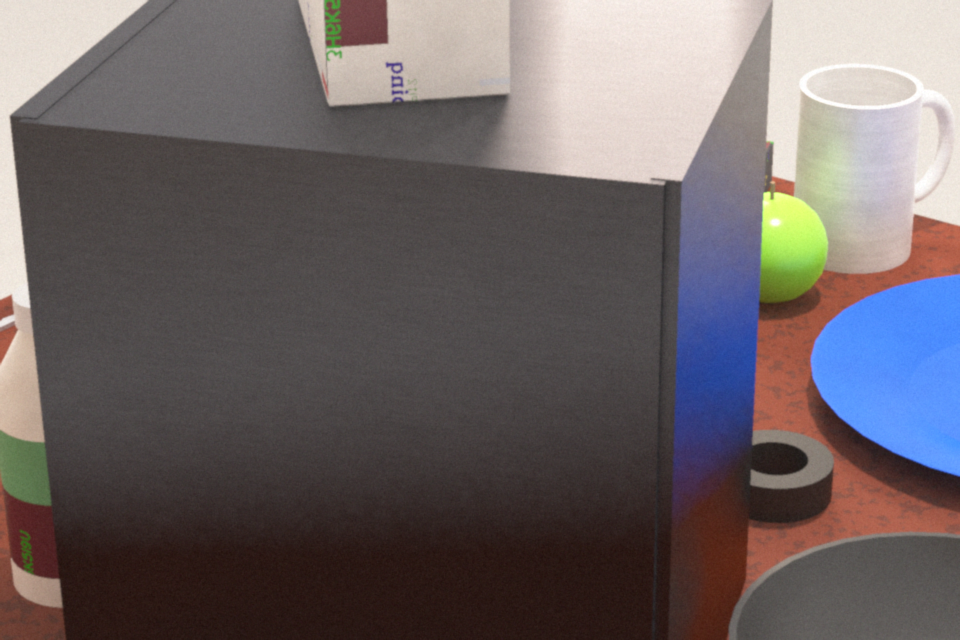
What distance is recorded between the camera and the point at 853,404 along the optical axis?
118.9 cm

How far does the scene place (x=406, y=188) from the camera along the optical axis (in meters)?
0.813

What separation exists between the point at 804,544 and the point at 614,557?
10.44 inches

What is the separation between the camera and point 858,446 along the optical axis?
118.1cm

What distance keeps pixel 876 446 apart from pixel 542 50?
36.8 centimetres

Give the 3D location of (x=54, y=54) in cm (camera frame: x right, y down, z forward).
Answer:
(-71.6, -44.7, 398.8)

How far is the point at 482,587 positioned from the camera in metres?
0.878

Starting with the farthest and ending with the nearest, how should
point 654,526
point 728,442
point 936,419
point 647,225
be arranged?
point 936,419 > point 728,442 > point 654,526 > point 647,225

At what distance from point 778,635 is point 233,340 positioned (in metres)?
0.280

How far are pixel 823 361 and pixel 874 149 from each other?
15.8cm

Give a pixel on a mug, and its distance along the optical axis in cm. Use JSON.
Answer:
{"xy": [866, 161], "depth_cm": 132.7}

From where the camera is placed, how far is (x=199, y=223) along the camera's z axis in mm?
841

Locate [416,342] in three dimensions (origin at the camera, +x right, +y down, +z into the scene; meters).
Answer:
(-0.022, 0.008, 0.839)

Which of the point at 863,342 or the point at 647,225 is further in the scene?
the point at 863,342

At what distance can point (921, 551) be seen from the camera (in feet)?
3.357

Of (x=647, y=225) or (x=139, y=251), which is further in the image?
(x=139, y=251)

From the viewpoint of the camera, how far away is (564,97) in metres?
0.858

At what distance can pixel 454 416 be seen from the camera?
84.8cm
